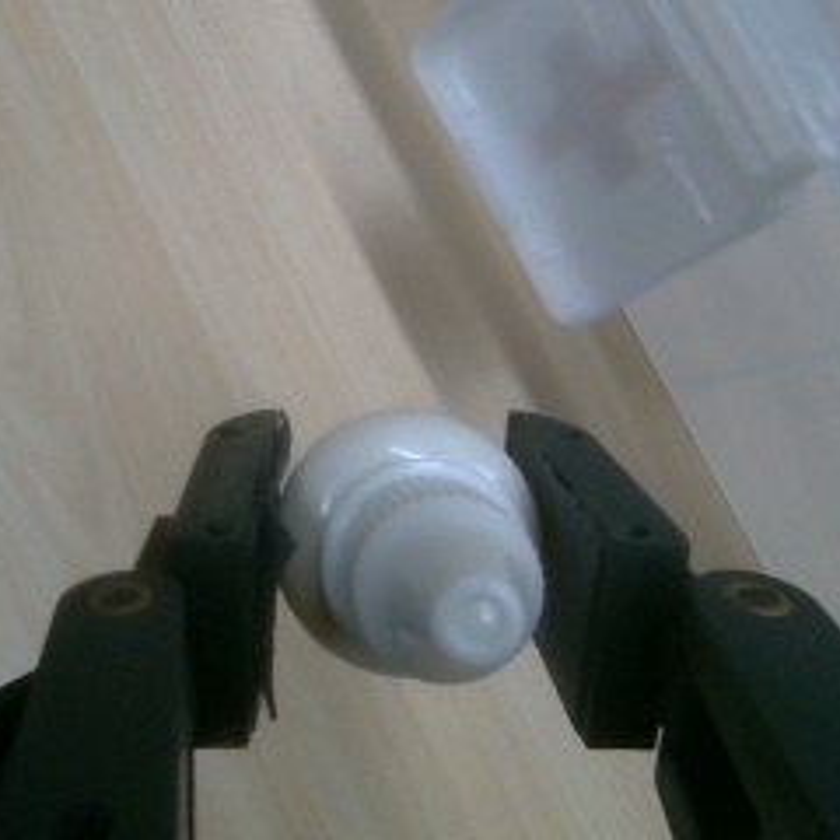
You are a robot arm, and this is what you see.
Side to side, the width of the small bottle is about 1 inch.
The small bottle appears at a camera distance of 3 inches.
